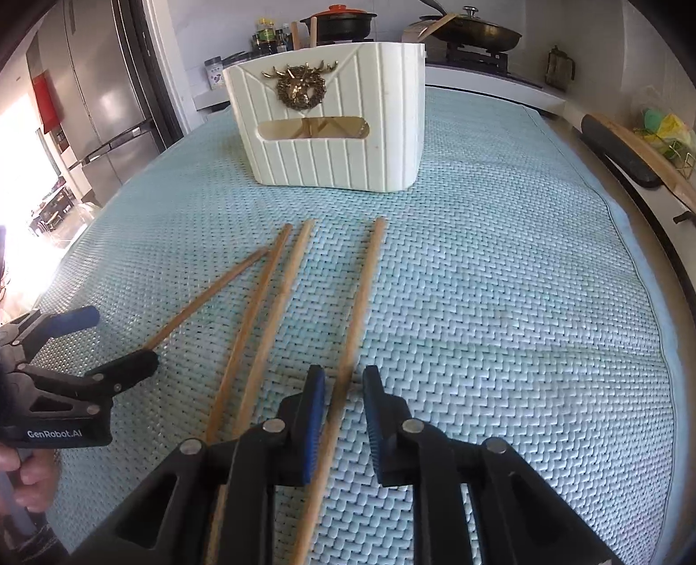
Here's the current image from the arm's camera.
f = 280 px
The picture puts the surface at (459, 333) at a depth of 14cm.
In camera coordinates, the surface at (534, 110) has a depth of 42cm.
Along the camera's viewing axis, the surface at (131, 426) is 11cm out.
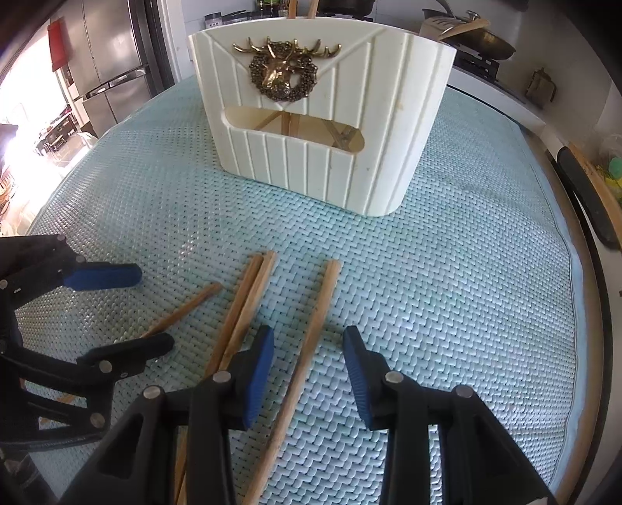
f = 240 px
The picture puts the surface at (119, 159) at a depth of 22cm.
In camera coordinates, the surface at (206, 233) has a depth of 16cm.
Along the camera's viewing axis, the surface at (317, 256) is 15cm out.
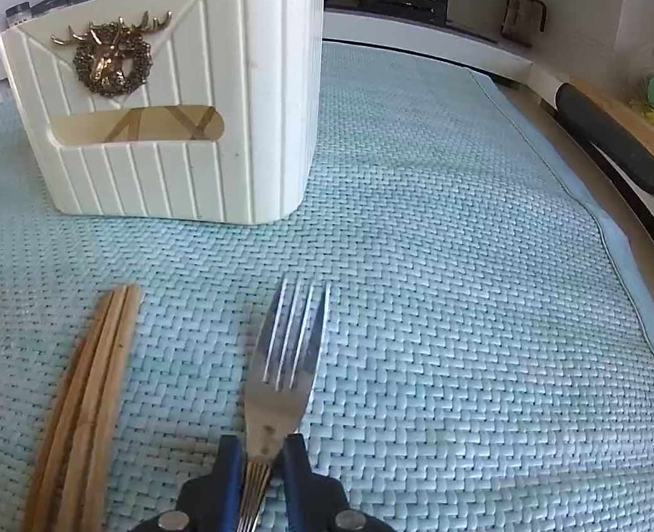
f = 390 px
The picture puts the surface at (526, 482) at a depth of 12cm.
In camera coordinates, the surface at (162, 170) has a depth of 17cm.
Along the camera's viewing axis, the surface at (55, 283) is 16cm out.
